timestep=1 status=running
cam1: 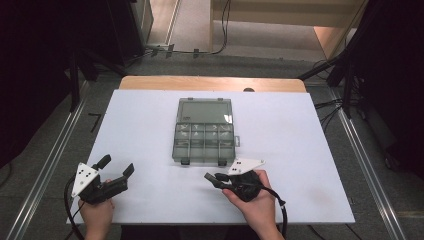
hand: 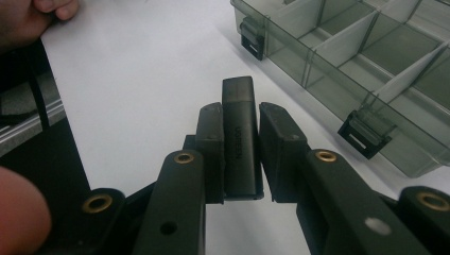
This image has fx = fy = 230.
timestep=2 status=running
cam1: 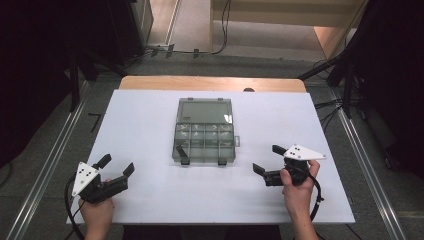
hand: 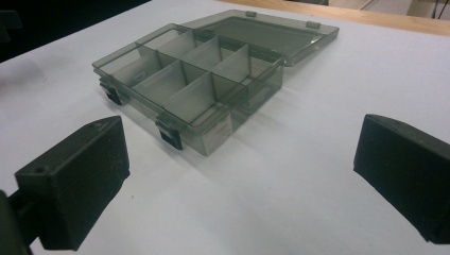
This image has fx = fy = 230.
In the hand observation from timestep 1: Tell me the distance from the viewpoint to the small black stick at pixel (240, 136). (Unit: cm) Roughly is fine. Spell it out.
ten centimetres

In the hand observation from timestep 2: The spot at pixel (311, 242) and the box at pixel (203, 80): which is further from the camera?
the box at pixel (203, 80)

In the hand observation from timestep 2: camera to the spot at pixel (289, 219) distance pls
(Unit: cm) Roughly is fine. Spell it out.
sixteen centimetres

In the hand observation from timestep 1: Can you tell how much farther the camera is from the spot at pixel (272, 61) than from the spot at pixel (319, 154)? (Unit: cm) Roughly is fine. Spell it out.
thirteen centimetres

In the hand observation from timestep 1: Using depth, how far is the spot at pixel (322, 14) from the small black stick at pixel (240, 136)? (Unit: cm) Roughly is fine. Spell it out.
seventeen centimetres

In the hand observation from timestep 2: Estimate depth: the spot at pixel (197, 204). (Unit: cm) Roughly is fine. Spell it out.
eighteen centimetres

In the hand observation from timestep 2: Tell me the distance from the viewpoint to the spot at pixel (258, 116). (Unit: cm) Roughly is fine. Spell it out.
twenty-four centimetres

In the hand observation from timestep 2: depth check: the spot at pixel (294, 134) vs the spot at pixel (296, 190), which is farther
the spot at pixel (294, 134)

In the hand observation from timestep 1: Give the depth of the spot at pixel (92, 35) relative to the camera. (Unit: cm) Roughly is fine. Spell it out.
twenty-seven centimetres

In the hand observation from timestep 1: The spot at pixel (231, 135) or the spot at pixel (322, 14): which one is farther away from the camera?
the spot at pixel (322, 14)

